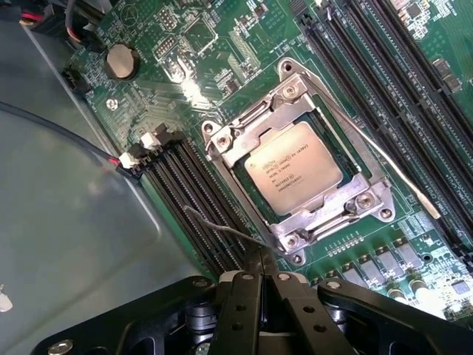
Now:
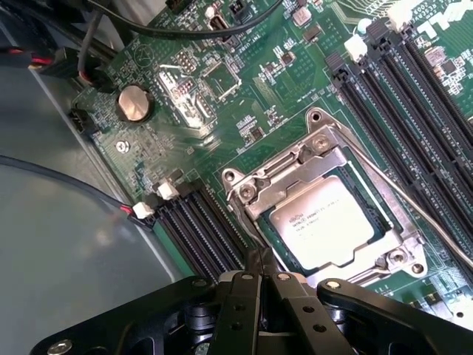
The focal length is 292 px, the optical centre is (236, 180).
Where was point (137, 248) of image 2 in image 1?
[123, 197]
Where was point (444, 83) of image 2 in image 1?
[409, 28]
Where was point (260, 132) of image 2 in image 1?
[236, 84]
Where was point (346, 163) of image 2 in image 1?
[315, 108]
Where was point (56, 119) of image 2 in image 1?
[50, 77]
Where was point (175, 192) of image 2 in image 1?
[156, 142]
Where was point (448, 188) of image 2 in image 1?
[414, 132]
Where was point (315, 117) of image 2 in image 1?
[288, 68]
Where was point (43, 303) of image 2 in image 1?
[29, 225]
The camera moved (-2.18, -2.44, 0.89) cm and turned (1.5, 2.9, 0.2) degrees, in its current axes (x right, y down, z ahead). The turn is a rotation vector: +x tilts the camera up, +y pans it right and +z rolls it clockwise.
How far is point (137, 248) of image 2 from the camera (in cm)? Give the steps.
In image 1: (123, 197)
Lens distortion: small
Without the rotation = (123, 197) rotated by (-1.5, -2.9, -0.2) degrees = (105, 206)
Disparity in y = 206 − 248 = -42 px
Pixels from centre = 206 − 180 = 26 px
Depth = (focal length × move down − pixels from centre × move ahead) ÷ disparity = (292 × (-2.44) − 26 × 0.89) ÷ (-42) = (-712.48 − 23.14) ÷ (-42) = -735.62 ÷ (-42) = 17.5 cm
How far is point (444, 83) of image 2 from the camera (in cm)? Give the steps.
In image 1: (409, 28)
Lens distortion: small
Without the rotation = (409, 28) rotated by (-1.5, -2.9, -0.2) degrees = (387, 41)
Disparity in x = 387 − 444 = -57 px
Pixels from centre = 387 − 236 = 151 px
Depth = (focal length × move right − pixels from centre × move ahead) ÷ disparity = (292 × (-2.18) − 151 × 0.89) ÷ (-57) = (-636.56 − 134.39) ÷ (-57) = -770.95 ÷ (-57) = 13.5 cm
